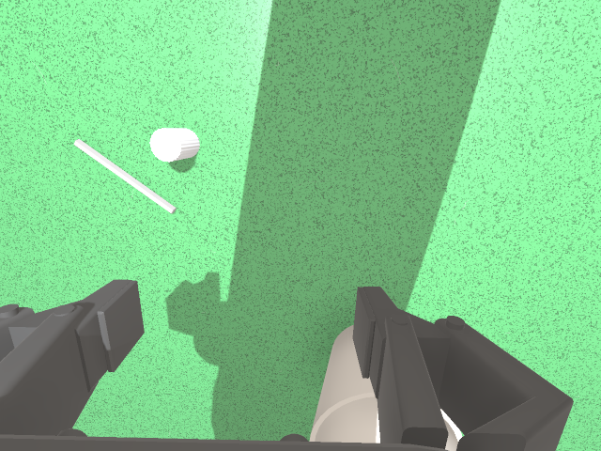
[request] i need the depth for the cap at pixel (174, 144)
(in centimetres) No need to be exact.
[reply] About 19 cm.
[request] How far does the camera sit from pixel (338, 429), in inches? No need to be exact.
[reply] 8 in.
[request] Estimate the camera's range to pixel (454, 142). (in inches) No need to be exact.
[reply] That's 8 in.
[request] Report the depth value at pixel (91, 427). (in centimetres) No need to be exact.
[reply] Pixel (91, 427) sits about 31 cm away.
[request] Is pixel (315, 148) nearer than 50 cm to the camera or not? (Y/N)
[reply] Y
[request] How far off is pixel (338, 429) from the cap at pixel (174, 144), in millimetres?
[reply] Around 219 mm.
